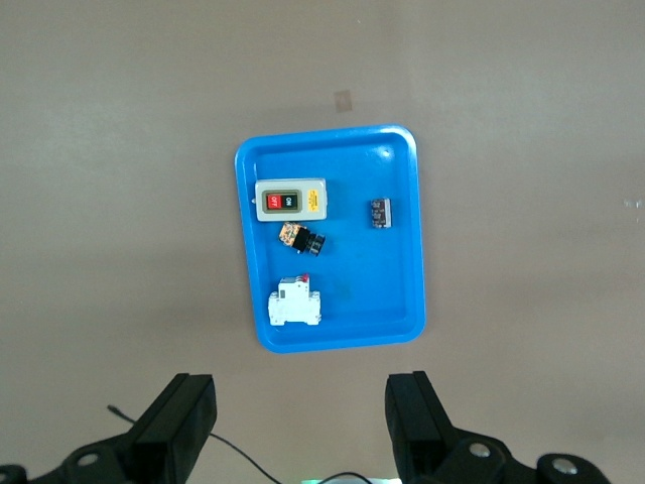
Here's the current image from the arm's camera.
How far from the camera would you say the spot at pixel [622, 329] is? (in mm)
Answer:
645 mm, roughly.
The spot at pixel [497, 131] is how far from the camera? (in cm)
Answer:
I'd say 58.7 cm.
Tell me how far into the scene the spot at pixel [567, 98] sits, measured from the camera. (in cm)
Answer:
Depth: 57.8 cm.
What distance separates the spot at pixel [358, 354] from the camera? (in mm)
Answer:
652 mm, roughly.
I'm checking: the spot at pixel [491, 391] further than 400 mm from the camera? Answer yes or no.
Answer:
Yes.
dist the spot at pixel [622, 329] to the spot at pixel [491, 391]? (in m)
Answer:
About 0.239 m, straight-line.
